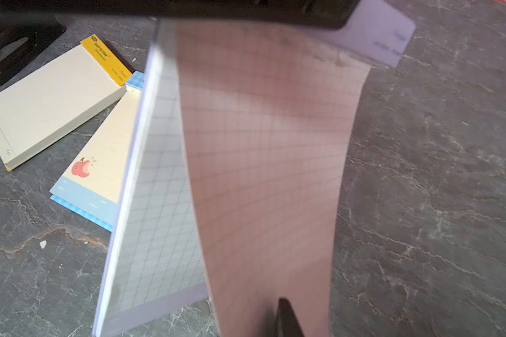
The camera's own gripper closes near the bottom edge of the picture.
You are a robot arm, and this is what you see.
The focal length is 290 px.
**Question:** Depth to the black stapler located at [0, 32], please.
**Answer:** The black stapler located at [0, 32] sits about 318 mm away.

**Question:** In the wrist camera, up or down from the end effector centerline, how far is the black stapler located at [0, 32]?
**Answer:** I'd say 60 mm up.

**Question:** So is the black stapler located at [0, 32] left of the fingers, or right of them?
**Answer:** I'd say left.

